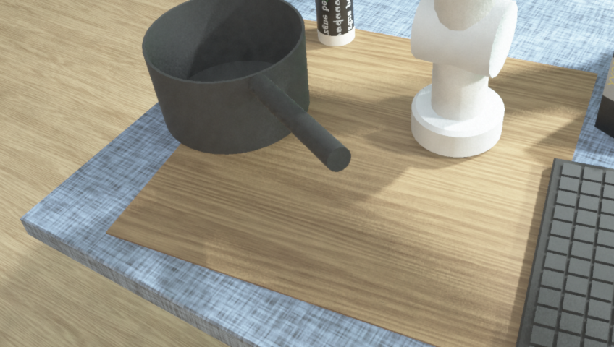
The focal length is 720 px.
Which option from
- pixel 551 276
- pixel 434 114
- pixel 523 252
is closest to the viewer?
pixel 551 276

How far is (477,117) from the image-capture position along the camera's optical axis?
2.317 ft

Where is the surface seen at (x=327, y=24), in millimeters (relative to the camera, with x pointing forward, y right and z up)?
(856, 25, 178)

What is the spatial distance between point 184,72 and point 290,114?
0.869 feet

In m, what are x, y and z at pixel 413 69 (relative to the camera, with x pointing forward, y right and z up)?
(0.829, 0.123, 0.121)

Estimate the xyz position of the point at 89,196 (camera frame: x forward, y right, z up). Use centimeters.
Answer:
(72.5, -22.1, -2.3)

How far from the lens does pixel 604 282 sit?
58.0cm

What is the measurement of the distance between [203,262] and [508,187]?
29.6 centimetres

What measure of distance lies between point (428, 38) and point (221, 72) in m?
0.29

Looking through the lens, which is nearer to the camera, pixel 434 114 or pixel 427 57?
pixel 427 57

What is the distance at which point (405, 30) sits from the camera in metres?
0.89

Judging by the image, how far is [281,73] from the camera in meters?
0.70

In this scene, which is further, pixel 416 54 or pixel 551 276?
pixel 416 54

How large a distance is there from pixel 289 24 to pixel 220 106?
14.7cm

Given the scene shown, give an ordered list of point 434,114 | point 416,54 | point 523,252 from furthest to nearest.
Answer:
point 434,114
point 416,54
point 523,252

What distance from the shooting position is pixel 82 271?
1574 mm

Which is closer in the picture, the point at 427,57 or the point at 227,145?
the point at 427,57

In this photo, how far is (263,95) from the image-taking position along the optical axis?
0.66 m

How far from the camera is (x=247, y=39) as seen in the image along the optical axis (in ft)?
2.76

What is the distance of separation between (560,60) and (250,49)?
0.36m

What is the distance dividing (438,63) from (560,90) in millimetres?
185

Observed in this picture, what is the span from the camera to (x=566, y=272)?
59.0 centimetres

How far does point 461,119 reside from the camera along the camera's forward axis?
703 mm
